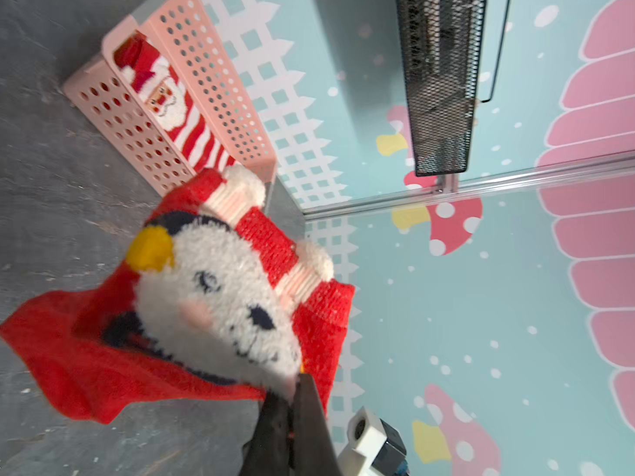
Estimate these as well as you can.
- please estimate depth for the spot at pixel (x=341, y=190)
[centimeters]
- Approximately 89.7cm.
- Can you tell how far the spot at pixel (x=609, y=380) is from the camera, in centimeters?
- I'd say 61.8cm.
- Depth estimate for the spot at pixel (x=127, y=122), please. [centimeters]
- It's 28.0cm away.
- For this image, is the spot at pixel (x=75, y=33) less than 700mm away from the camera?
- Yes
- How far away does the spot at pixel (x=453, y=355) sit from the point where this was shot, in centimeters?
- Roughly 71.1cm.
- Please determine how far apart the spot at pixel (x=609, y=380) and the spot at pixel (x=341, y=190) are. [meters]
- Close to 0.678m.
